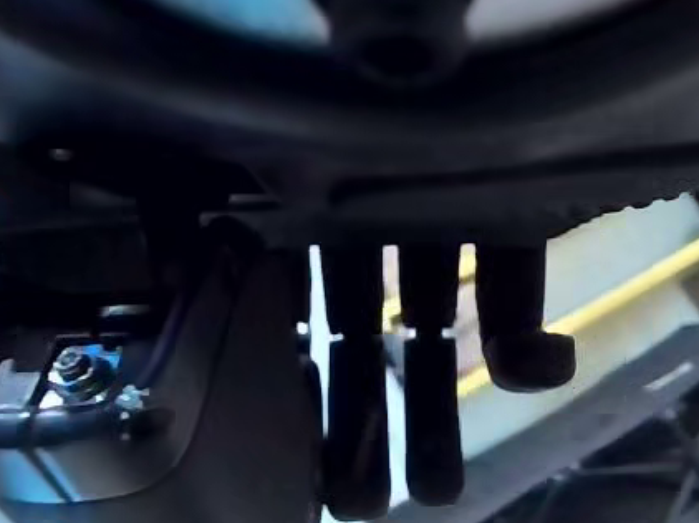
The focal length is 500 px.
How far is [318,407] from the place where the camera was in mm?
88

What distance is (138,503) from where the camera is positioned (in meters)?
0.052

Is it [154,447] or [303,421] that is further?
[303,421]

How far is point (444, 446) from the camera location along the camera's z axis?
0.120 meters

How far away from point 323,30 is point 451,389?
96mm

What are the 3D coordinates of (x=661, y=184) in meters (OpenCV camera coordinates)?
(0.039, -0.010, 0.065)

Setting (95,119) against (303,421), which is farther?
(303,421)

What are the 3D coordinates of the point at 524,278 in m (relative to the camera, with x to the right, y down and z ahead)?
(0.042, 0.004, 0.120)

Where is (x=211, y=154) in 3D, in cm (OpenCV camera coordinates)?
(-1.6, -1.2, 5.9)

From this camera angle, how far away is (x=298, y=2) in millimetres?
48

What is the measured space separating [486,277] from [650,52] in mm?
77

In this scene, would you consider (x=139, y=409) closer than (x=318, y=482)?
Yes

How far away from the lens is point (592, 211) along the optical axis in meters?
0.071

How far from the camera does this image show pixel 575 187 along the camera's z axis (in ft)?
0.212

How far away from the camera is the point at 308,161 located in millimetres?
59

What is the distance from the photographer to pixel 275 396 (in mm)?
70

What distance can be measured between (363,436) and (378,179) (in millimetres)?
65

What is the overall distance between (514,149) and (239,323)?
39 millimetres

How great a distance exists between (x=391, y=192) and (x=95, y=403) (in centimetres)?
4.1

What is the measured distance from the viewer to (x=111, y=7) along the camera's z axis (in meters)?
0.048
